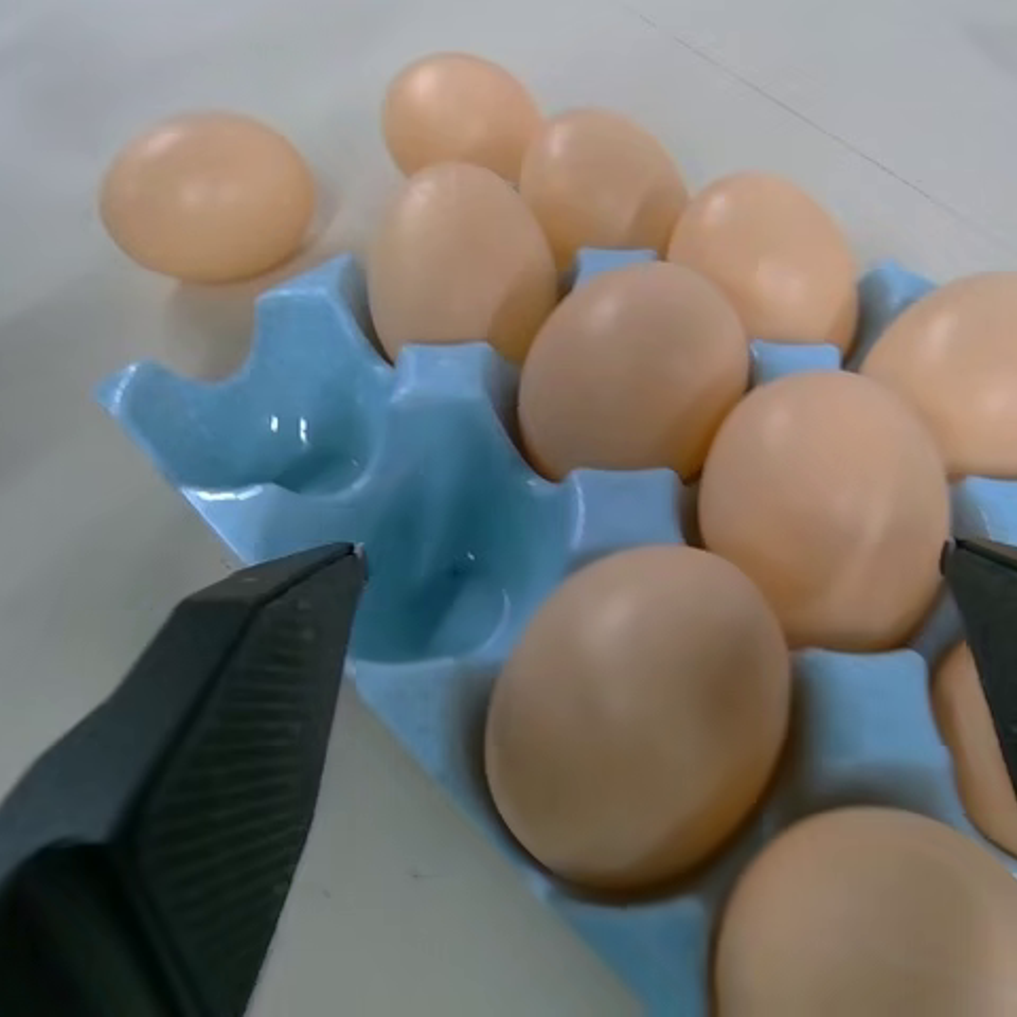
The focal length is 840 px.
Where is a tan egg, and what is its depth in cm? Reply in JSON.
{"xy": [206, 200], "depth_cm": 21.7}
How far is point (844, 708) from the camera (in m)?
0.118
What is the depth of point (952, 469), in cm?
16.2
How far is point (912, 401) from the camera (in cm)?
16.2
